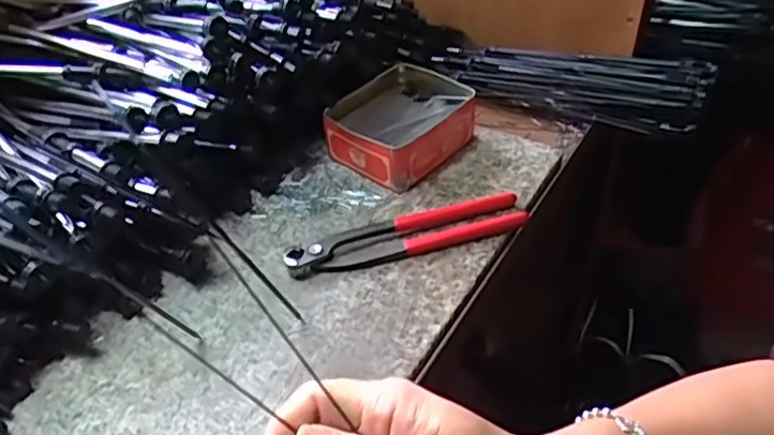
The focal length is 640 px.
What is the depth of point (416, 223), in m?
0.51
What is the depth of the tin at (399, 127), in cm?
59.5
